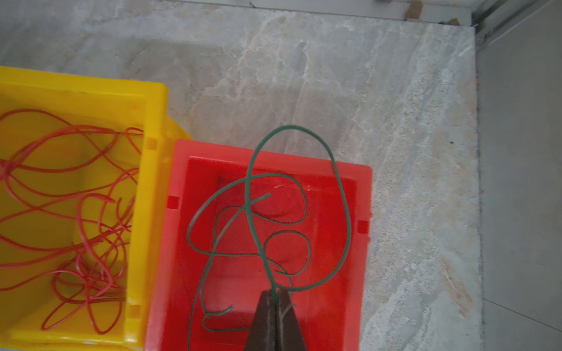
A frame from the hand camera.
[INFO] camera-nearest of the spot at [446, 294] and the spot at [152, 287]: The spot at [152, 287].
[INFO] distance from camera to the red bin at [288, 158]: 11.9 cm.
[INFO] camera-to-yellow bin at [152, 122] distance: 11.7 cm.
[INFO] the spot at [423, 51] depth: 21.4 cm.
